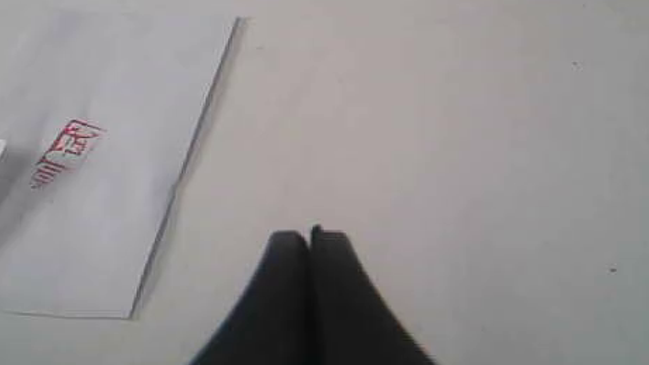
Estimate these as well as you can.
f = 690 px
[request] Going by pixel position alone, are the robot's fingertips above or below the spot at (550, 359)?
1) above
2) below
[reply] 1
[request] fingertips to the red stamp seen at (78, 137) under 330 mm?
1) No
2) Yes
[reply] 2
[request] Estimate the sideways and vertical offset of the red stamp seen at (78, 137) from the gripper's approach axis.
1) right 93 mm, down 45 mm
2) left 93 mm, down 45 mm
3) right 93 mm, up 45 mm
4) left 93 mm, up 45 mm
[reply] 2
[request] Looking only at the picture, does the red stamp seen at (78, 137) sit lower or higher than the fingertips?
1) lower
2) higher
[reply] 2
